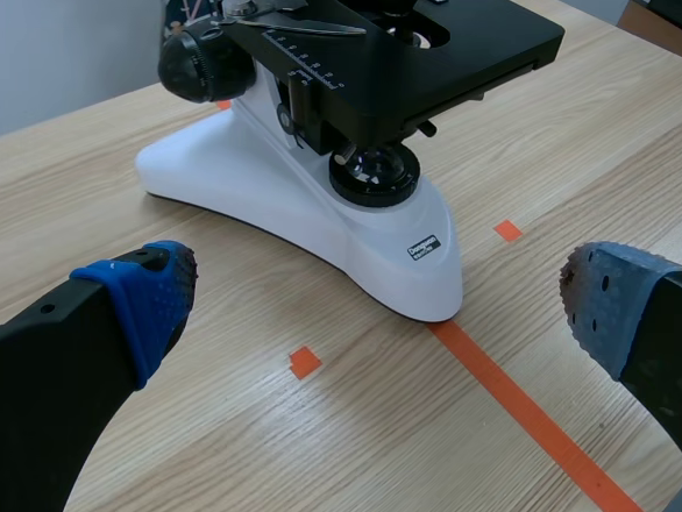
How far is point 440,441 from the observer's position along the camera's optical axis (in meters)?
0.291

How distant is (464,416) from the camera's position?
11.87 inches

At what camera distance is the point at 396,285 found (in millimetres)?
318

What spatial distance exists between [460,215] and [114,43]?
1.315m

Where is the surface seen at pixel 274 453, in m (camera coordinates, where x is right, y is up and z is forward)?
(-0.042, -0.124, 0.284)

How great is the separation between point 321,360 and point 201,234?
0.516 feet

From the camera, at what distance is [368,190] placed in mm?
312

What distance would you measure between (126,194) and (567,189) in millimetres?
419

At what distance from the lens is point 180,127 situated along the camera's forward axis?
1.601 ft

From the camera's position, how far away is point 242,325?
13.41 inches

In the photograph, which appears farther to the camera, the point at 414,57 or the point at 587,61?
the point at 587,61

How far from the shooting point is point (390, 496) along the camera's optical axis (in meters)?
0.270

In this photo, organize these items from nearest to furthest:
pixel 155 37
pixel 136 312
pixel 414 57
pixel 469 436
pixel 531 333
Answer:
1. pixel 136 312
2. pixel 414 57
3. pixel 469 436
4. pixel 531 333
5. pixel 155 37

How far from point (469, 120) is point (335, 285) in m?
0.269

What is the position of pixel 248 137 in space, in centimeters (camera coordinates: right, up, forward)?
(-7.7, 9.8, 38.2)

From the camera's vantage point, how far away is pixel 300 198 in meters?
0.341

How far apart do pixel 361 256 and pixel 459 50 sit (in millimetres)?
145

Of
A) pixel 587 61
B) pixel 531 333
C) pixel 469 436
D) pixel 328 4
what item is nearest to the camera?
pixel 328 4

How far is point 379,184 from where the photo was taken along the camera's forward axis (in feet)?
1.023

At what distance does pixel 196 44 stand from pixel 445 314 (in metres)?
0.244

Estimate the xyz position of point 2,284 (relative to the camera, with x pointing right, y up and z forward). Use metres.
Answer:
(-0.267, -0.023, 0.358)

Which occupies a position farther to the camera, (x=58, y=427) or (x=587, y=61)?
(x=587, y=61)
